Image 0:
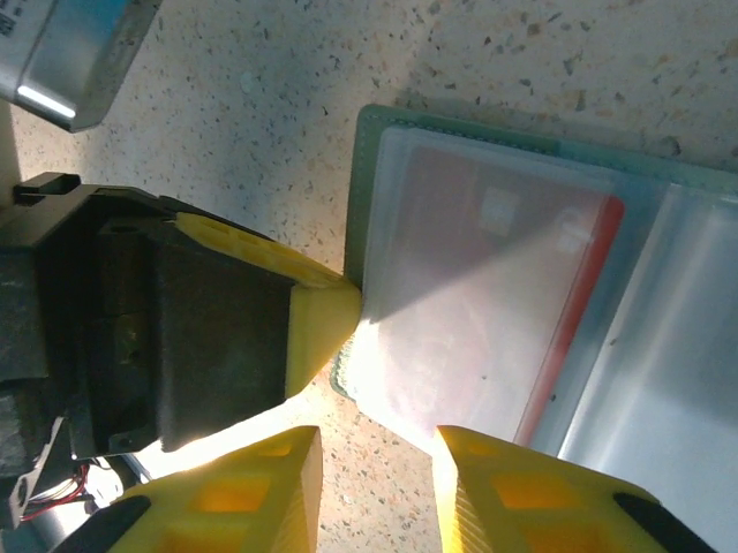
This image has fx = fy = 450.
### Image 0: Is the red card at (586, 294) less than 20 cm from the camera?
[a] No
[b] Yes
[b] Yes

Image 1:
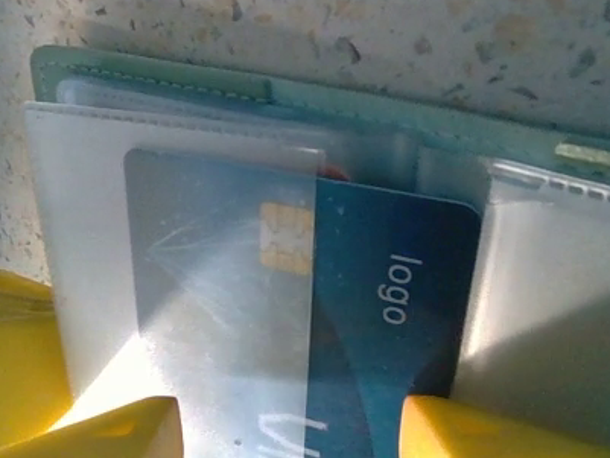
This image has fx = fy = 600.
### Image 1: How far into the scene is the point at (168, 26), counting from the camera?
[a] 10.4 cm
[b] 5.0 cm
[a] 10.4 cm

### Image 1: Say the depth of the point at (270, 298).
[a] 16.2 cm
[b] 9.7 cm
[b] 9.7 cm

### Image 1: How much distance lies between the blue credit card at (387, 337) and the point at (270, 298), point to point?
2.0 cm

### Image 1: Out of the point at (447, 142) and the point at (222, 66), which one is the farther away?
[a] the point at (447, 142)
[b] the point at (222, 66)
[b] the point at (222, 66)

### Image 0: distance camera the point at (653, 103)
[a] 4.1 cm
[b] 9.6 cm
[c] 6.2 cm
[b] 9.6 cm

